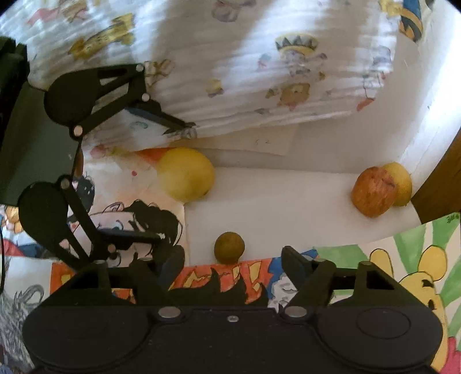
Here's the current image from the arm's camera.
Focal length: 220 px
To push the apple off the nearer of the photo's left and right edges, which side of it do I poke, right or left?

left

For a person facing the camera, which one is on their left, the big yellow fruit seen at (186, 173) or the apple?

the apple

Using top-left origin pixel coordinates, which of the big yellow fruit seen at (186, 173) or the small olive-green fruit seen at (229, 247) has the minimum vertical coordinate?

the big yellow fruit

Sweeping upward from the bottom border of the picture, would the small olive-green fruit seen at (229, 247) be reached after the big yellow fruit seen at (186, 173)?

no

